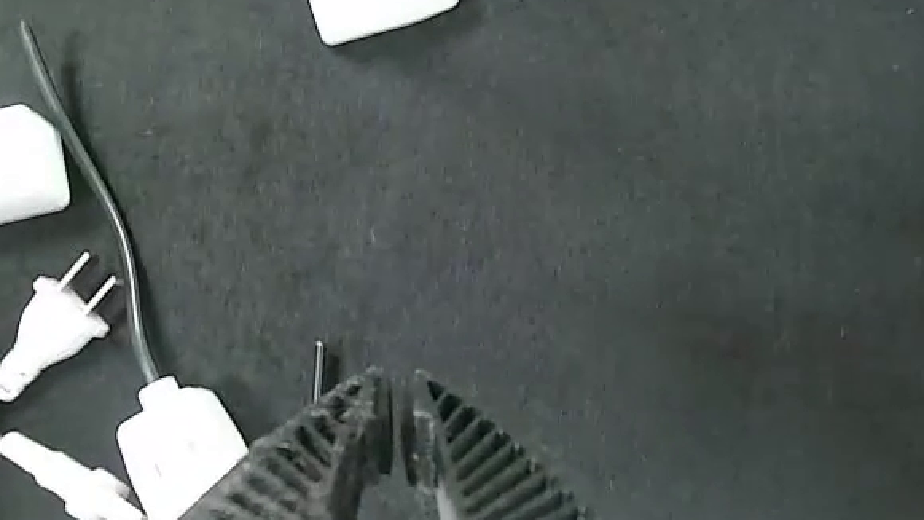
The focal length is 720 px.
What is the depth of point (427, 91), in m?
0.244
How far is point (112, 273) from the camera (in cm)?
23.9
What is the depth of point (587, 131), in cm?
23.9
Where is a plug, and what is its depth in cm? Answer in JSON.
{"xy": [46, 324], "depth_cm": 22.7}
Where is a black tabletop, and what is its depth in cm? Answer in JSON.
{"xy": [708, 244], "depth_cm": 23.1}
